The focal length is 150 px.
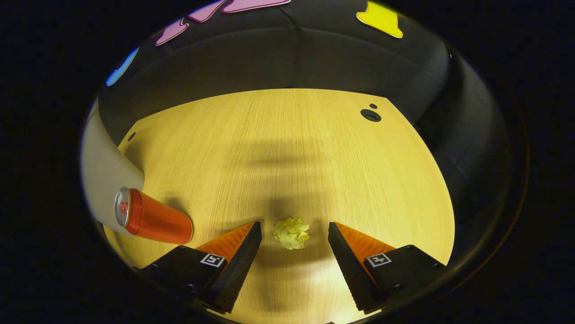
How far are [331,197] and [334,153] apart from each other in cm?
9.0

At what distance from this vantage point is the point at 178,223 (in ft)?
0.410

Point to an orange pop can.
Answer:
[153,218]

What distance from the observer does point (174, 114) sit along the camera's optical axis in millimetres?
344

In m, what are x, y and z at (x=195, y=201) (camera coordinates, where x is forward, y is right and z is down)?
(0.181, -0.146, 0.063)

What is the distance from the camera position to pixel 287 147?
0.804 ft

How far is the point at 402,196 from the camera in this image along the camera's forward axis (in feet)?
0.596

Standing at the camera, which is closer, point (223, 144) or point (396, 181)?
point (396, 181)

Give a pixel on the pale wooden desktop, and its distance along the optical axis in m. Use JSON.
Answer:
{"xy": [292, 148], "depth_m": 0.244}

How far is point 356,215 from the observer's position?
0.559 ft

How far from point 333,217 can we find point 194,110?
1.581 feet

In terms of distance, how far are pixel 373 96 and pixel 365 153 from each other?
35.4 centimetres

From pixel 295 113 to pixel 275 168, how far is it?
0.174 metres

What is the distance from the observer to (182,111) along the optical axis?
35.0 cm

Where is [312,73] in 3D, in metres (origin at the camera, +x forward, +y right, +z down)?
(0.343, 0.070, -0.314)

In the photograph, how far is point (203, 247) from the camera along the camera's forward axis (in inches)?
3.24

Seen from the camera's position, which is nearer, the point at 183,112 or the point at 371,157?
the point at 371,157

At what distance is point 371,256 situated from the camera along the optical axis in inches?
2.60

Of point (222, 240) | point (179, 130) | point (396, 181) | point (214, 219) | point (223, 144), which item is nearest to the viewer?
point (222, 240)
